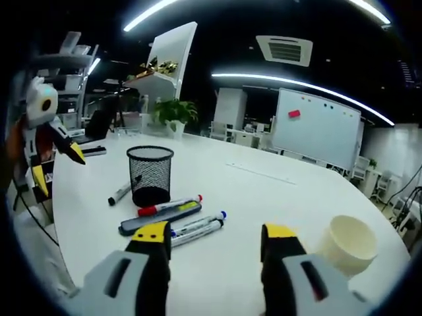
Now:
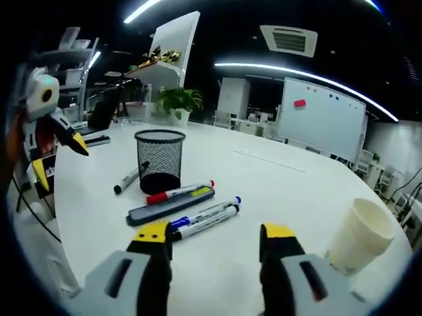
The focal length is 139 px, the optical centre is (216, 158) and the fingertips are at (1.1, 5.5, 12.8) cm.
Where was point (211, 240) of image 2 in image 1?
[194, 251]
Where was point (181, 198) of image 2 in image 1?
[169, 212]
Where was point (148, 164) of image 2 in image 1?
[140, 178]
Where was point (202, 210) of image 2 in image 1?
[188, 223]
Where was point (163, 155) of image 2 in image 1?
[154, 171]
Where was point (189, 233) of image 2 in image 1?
[174, 244]
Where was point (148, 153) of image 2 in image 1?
[139, 168]
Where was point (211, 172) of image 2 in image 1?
[203, 185]
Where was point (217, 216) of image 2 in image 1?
[202, 230]
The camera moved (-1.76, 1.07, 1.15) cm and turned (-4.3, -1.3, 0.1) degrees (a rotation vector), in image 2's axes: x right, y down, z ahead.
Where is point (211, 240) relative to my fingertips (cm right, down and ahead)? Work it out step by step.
Match in image 1: (194, 251)
Lens distortion: too large to triangulate
Depth by eye ≈ 15.1 cm
Right of the camera ≈ -0.7 cm
Down from the camera ≈ 10.2 cm
From the fingertips = (right, down, depth) - fingertips = (-0.7, 10.2, 15.1) - (1.1, 5.5, 12.8) = (-1.8, 4.7, 2.3) cm
Would the fingertips close on that exact spot? no
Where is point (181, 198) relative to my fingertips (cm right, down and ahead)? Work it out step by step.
Match in image 1: (169, 212)
Lens distortion: small
Corrected for the turn = (169, 212) rotated by (4.3, 1.3, -0.1) degrees = (174, 200)
Shift in x = 174 - 181 = -7 px, too small to triangulate
Depth by eye ≈ 20.2 cm
Right of the camera ≈ -5.4 cm
Down from the camera ≈ 6.2 cm
From the fingertips = (right, down, depth) - fingertips = (-5.4, 6.2, 20.2) - (1.1, 5.5, 12.8) = (-6.5, 0.7, 7.4) cm
Would the fingertips close on that exact spot? no
